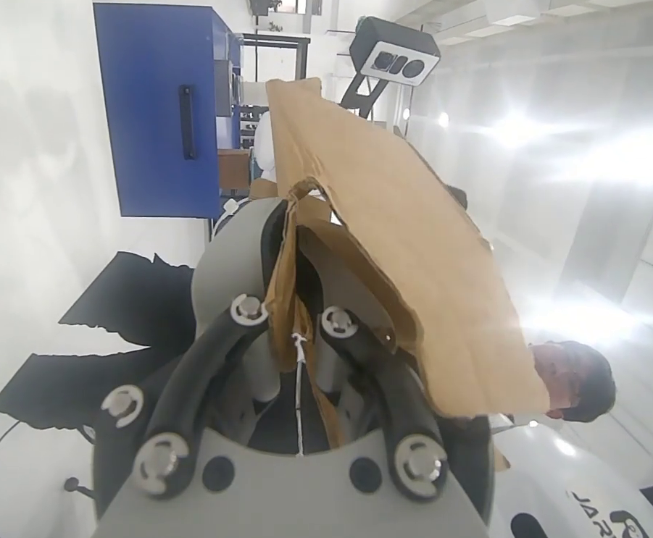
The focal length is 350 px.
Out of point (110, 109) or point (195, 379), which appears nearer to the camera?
point (195, 379)

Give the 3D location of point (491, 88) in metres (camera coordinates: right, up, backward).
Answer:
(2.574, 2.789, -5.275)

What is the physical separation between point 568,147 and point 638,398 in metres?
3.263

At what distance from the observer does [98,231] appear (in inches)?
19.07

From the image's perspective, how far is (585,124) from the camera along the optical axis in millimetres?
4270

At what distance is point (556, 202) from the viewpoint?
479.9 cm

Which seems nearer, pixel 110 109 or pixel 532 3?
pixel 110 109

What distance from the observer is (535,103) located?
4.725 m

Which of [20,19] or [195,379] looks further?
[20,19]

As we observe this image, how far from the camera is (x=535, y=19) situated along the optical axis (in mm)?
4557

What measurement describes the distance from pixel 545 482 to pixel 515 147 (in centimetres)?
574.2

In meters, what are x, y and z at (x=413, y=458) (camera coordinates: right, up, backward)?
(0.015, -0.033, -0.065)

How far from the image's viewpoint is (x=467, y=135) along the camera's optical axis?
5810 millimetres

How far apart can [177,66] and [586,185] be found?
528.5 cm

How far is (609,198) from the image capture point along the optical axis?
4.319 m

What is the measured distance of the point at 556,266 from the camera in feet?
16.551

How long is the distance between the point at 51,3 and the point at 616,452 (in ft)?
21.071
